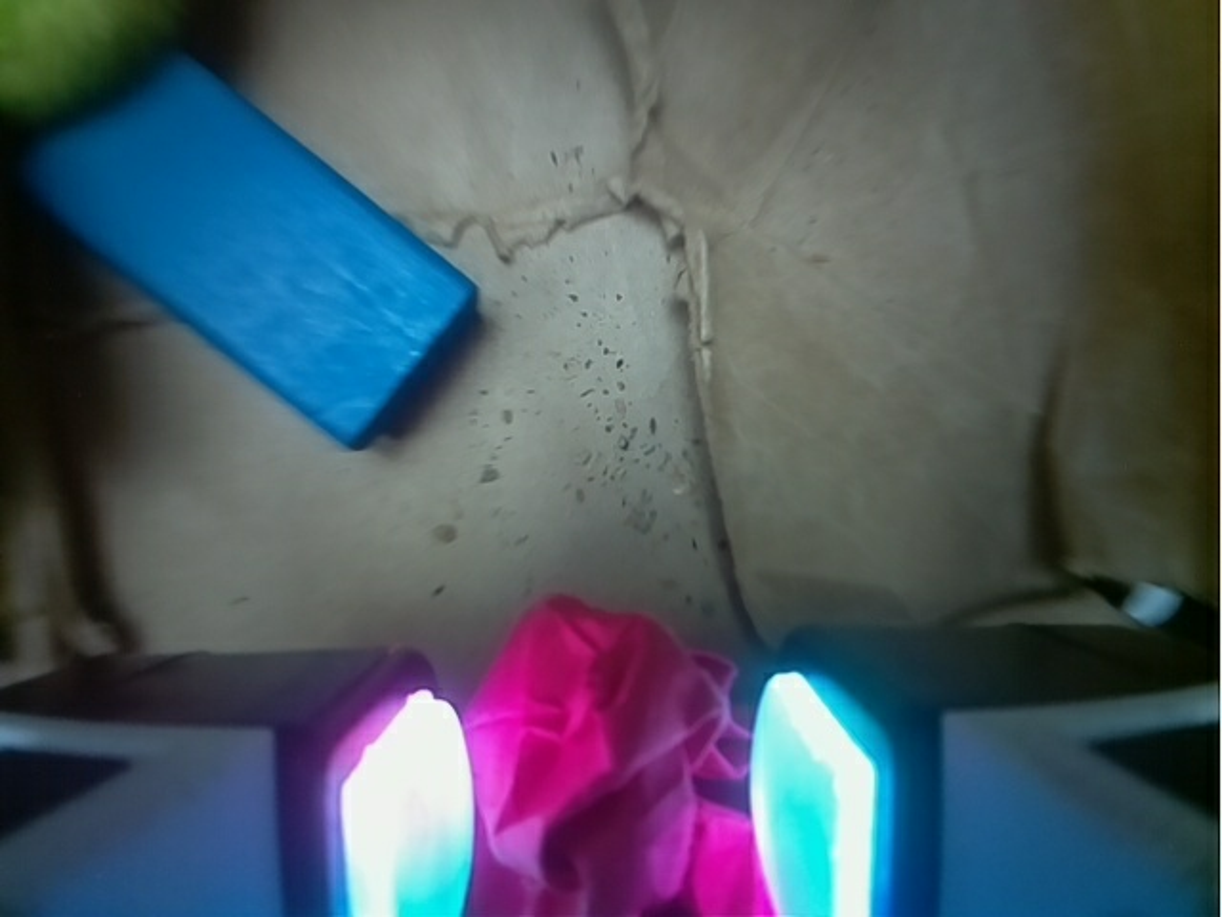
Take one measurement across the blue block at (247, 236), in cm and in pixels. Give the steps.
Real span ≈ 2.9 cm
Edges: (183, 318), (313, 155)
Apparent span = √((313 − 183)² + (318 − 155)²) = 208 px
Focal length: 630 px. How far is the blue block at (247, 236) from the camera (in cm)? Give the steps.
Distance from the camera = focal length × real span ÷ apparent span = 630 × 2.9 ÷ 208 = 8.8 cm
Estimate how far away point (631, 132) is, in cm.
10.3
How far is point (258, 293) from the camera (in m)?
0.09
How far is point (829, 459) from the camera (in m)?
0.11
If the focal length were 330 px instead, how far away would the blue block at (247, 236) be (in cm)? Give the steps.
Distance from the camera = focal length × real span ÷ apparent span = 330 × 2.9 ÷ 208 = 4.6 cm
